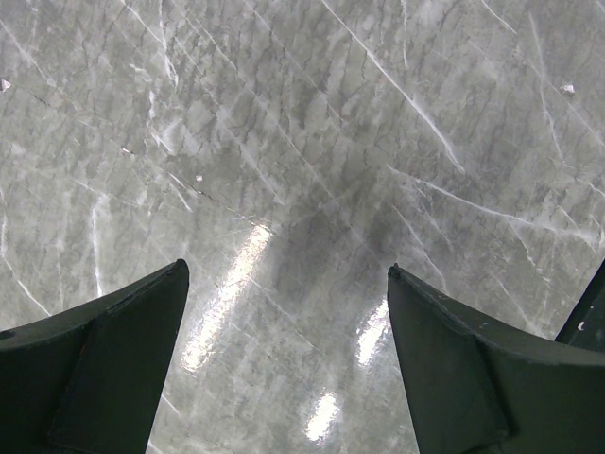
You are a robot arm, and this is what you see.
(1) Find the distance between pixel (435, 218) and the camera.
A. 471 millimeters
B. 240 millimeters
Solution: B
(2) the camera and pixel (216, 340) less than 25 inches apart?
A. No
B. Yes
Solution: B
